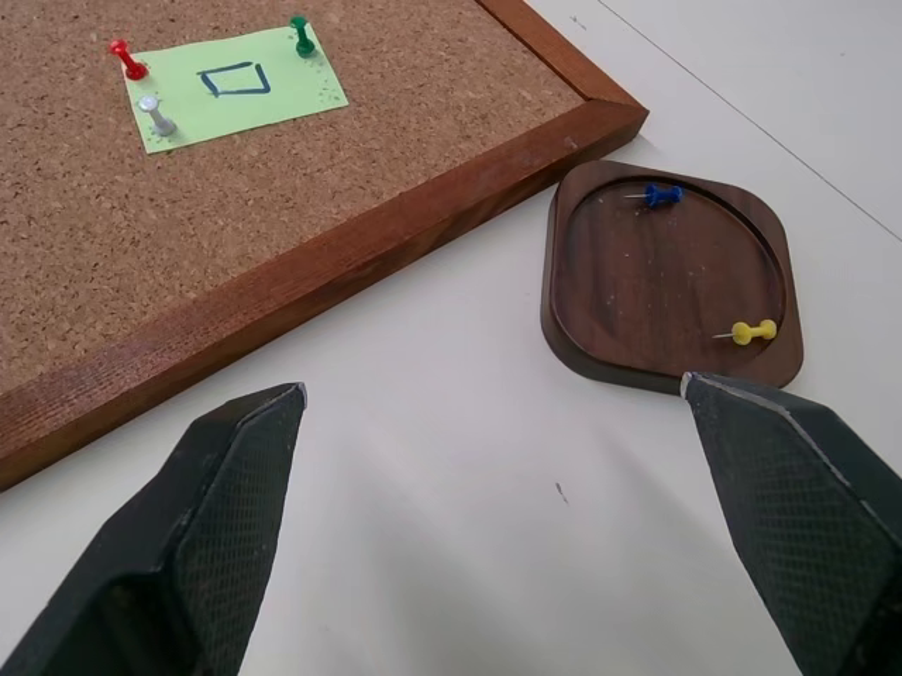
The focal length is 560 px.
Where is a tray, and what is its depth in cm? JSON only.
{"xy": [668, 273], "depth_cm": 19.6}
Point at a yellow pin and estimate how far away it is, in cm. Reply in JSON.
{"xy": [751, 333], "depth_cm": 18.2}
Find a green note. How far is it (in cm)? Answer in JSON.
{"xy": [236, 88], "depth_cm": 21.0}
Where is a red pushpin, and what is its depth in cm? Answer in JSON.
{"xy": [126, 61], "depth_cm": 20.1}
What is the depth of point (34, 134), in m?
0.190
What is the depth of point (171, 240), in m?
0.178
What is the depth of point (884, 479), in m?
0.064
